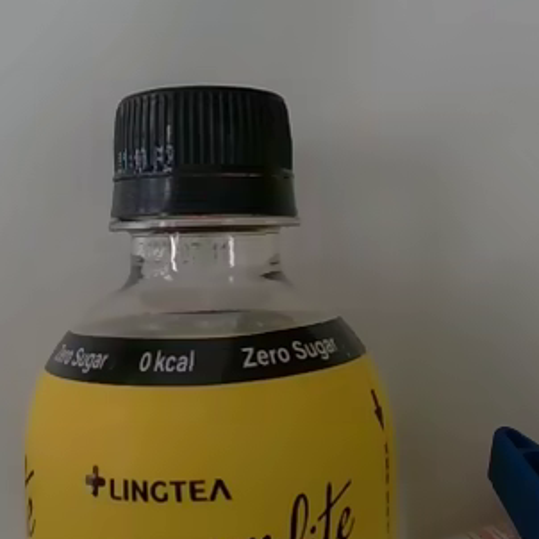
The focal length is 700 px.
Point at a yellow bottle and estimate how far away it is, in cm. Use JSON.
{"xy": [213, 498], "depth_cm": 9.2}
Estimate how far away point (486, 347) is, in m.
0.156
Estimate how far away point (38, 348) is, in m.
0.153
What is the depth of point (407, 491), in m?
0.156
